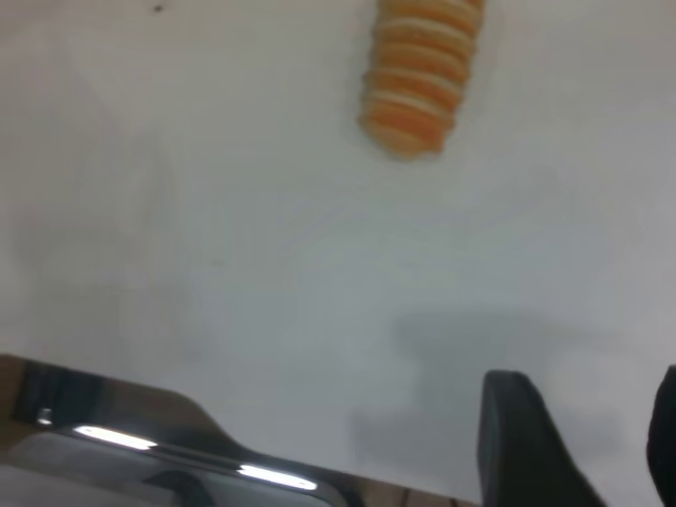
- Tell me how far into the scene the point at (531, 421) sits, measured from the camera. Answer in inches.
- 4.1 inches
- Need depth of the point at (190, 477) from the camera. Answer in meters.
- 0.927 meters
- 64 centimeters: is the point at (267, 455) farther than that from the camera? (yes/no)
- No
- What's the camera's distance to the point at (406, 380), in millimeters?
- 399 millimeters
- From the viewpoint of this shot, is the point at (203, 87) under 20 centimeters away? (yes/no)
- No
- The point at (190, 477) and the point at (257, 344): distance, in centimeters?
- 60.4 centimeters
